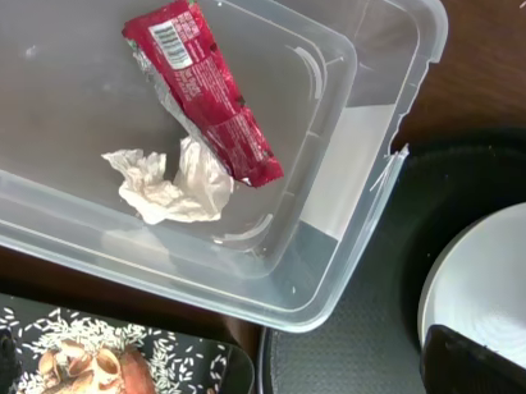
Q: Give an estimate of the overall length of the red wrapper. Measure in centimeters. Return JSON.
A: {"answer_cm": 12.8}
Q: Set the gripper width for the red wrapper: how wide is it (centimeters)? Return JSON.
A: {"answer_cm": 4.4}
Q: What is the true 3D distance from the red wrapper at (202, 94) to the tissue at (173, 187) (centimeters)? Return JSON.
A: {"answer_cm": 6.3}
